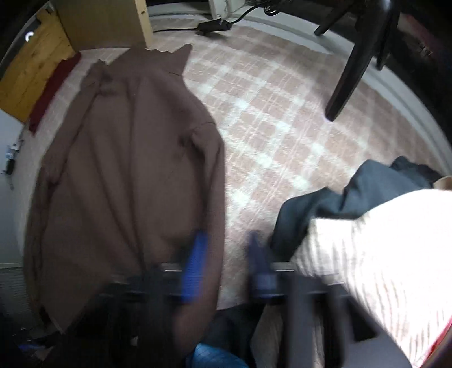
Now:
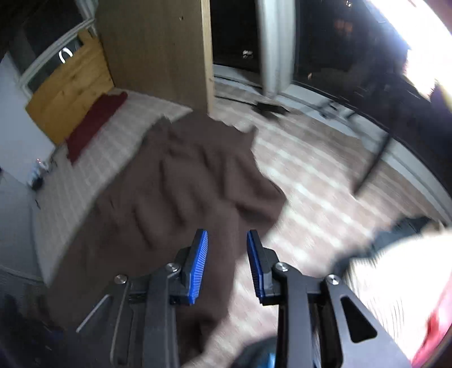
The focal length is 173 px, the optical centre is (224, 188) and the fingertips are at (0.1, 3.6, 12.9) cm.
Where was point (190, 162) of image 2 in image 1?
[115, 96]
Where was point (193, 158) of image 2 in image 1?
[118, 91]
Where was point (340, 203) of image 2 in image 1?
[305, 126]
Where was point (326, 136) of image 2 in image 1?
[287, 50]
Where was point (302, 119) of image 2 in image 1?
[254, 35]
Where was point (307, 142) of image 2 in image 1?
[260, 56]
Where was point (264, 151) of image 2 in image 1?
[200, 69]
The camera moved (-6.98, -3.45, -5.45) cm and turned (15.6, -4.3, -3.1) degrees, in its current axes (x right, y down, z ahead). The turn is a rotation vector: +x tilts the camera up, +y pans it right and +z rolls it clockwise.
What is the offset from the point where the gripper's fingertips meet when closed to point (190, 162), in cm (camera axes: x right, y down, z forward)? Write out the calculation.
Same point in image 1: (115, 96)
Lens distortion: too large to triangulate
Depth by eye ≈ 26.0 cm
Right of the camera ≈ -5.2 cm
Down from the camera ≈ -4.1 cm
Offset = (right, down, depth) - fingertips = (-5.2, -4.1, 26.0) - (0.1, 3.6, 12.9) = (-5.3, -7.7, 13.1) cm
Between the fingers? no
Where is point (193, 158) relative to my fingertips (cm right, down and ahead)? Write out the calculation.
Same point in image 1: (118, 91)
Lens distortion: too large to triangulate
Depth by eye ≈ 26.3 cm
Right of the camera ≈ -4.7 cm
Down from the camera ≈ -4.8 cm
Offset = (right, down, depth) - fingertips = (-4.7, -4.8, 26.3) - (0.1, 3.6, 12.9) = (-4.8, -8.4, 13.4) cm
Between the fingers? no
